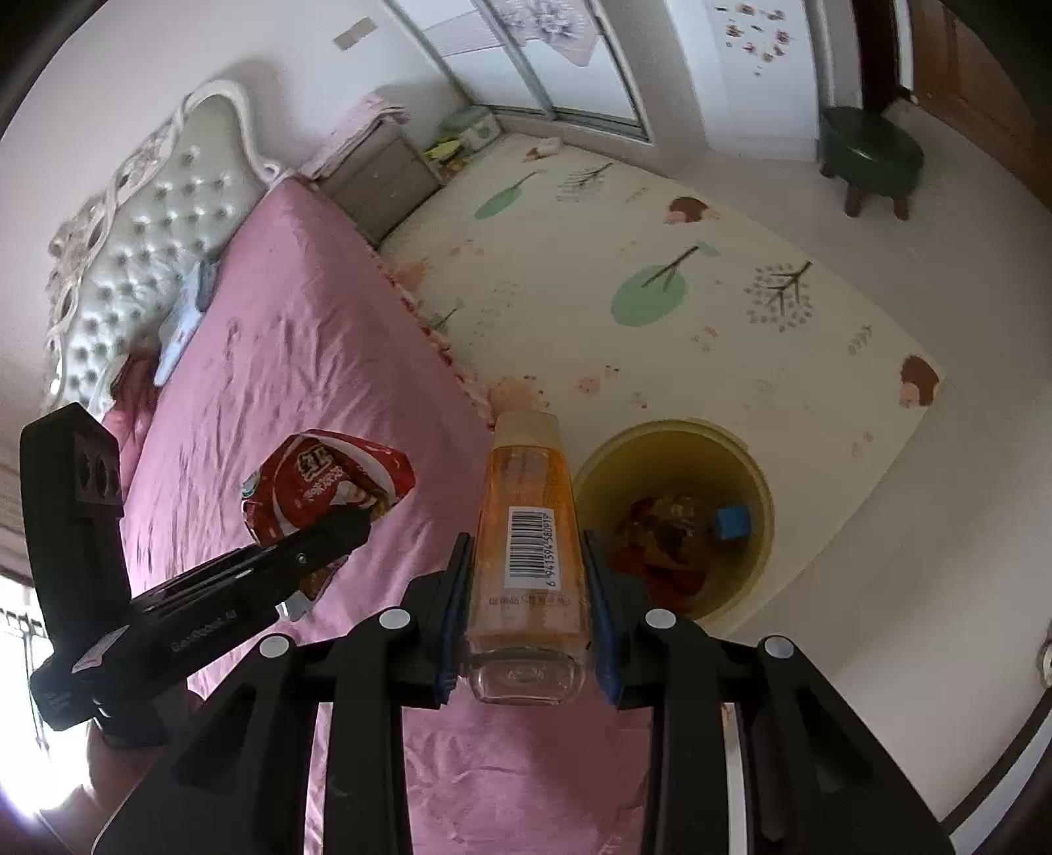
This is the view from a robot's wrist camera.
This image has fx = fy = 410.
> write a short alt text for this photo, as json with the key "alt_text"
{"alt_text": "a black gripper holds a bottle in a bedroom, with a pink-covered bed and a patterned floor mat behind it"}
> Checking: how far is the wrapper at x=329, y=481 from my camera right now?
About 15.9 centimetres
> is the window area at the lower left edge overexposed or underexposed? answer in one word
overexposed
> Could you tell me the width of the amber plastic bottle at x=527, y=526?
About 2.7 centimetres
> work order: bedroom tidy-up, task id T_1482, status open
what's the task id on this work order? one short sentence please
the task id is T_1482.
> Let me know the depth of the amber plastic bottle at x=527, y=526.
About 10.8 centimetres
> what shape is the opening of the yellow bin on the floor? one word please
round
